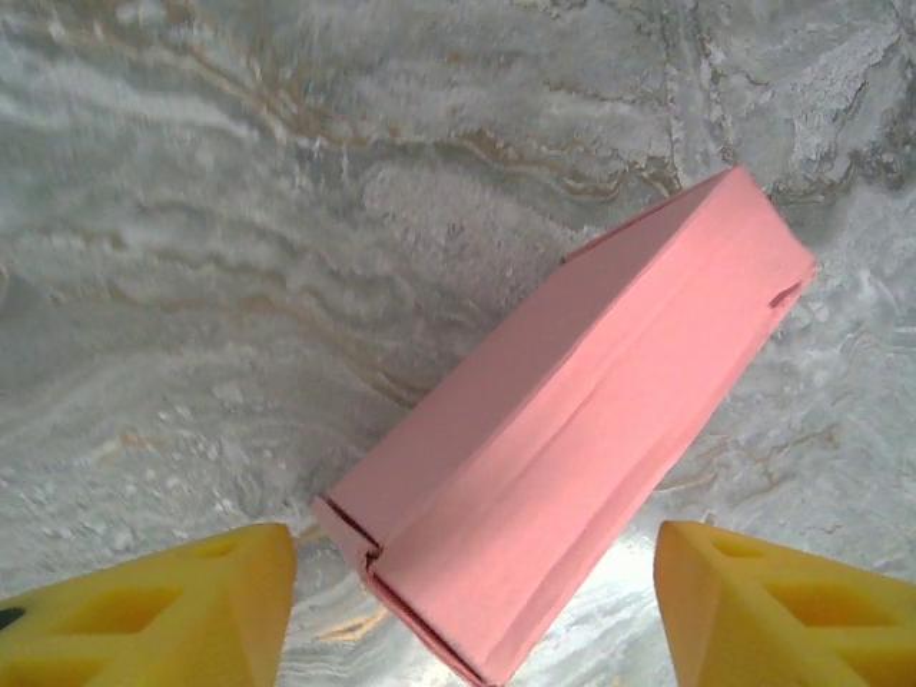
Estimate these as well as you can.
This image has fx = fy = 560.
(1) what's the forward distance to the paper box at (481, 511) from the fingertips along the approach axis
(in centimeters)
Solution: 2.5
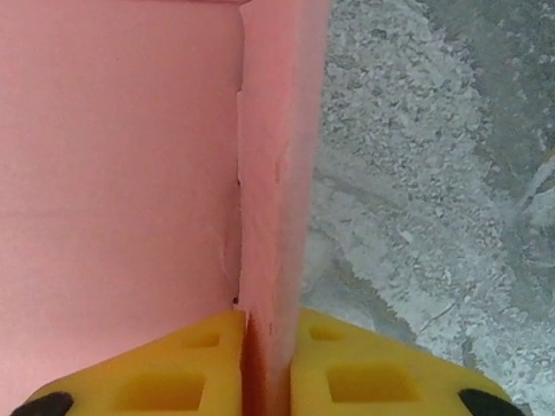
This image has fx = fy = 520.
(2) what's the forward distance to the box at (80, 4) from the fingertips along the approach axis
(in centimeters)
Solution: 2.7
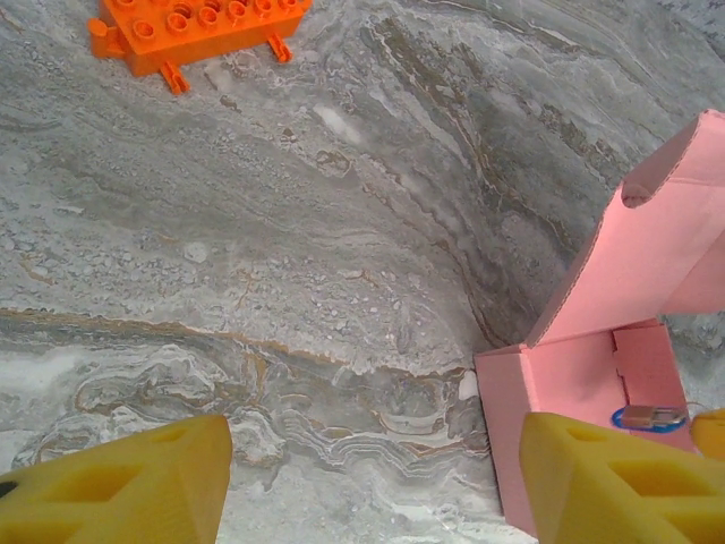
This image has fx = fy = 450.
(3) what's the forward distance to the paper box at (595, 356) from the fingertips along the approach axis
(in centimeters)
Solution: 21.3
